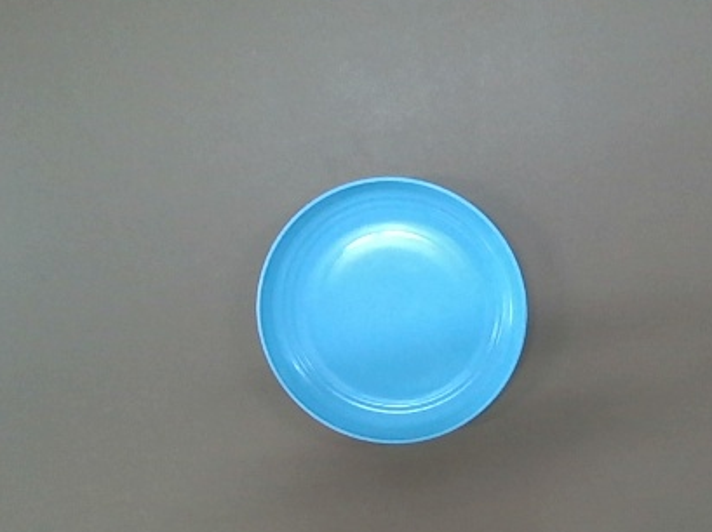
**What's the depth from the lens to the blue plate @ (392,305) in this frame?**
Roughly 51.2 cm.

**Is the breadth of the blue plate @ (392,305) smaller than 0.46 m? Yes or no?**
Yes.

